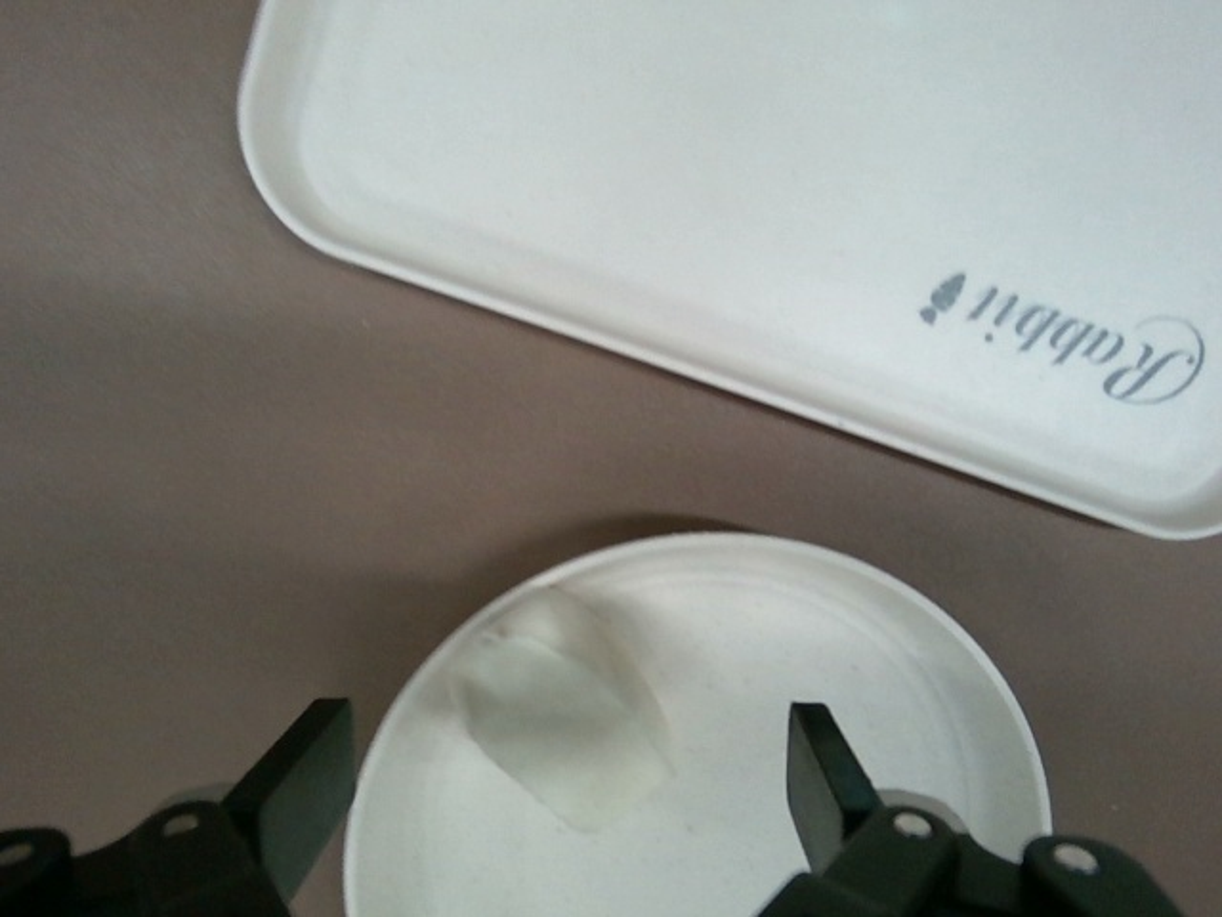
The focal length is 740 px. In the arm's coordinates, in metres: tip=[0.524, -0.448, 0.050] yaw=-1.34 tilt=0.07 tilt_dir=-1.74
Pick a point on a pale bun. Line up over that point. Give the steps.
Pale bun: pixel (573, 723)
Where the gripper would land: (570, 683)
Gap right in the image ≈ 0.001 m
Gap up in the image ≈ -0.012 m
Image right, in the arm's axes = (cos(yaw), sin(yaw)) = (cos(-1.34), sin(-1.34)) = (0.229, -0.973)
Image up, in the arm's axes = (-sin(yaw), cos(yaw)) = (0.973, 0.229)
Move = gap right × image right + gap up × image up = 0.001 × (0.229, -0.973) + (-0.012) × (0.973, 0.229) = (-0.011, -0.004) m
New position = tip + move = (0.524, -0.448) + (-0.011, -0.004) = (0.513, -0.452) m
Length of the move = √((-0.011)² + (-0.004)²) = 0.012 m
Already lined up (within 0.02 m)? 0.012 < 0.02, so yes
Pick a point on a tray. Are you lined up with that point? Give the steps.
Tray: pixel (764, 211)
Where the gripper would land: (570, 683)
Gap right in the image ≈ 0.056 m
Gap up in the image ≈ 0.126 m
Image right, in the arm's axes = (cos(yaw), sin(yaw)) = (cos(-1.34), sin(-1.34)) = (0.229, -0.973)
Image up, in the arm's axes = (-sin(yaw), cos(yaw)) = (0.973, 0.229)
Move = gap right × image right + gap up × image up = 0.056 × (0.229, -0.973) + 0.126 × (0.973, 0.229) = (0.135, -0.026) m
New position = tip + move = (0.524, -0.448) + (0.135, -0.026) = (0.659, -0.474) m
Length of the move = √(0.135² + (-0.026)²) = 0.137 m
Lined up (within 0.02 m)? 0.137 ≥ 0.02, so no
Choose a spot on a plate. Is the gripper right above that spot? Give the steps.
Plate: pixel (877, 688)
Where the gripper would land: (570, 683)
Gap right in the image ≈ 0.093 m
Gap up in the image ≈ -0.013 m
Image right, in the arm's axes = (cos(yaw), sin(yaw)) = (cos(-1.34), sin(-1.34)) = (0.229, -0.973)
Image up, in the arm's axes = (-sin(yaw), cos(yaw)) = (0.973, 0.229)
Move = gap right × image right + gap up × image up = 0.093 × (0.229, -0.973) + (-0.013) × (0.973, 0.229) = (0.009, -0.093) m
New position = tip + move = (0.524, -0.448) + (0.009, -0.093) = (0.533, -0.541) m
Length of the move = √(0.009² + (-0.093)²) = 0.093 m
Lined up (within 0.02 m)? 0.093 ≥ 0.02, so no
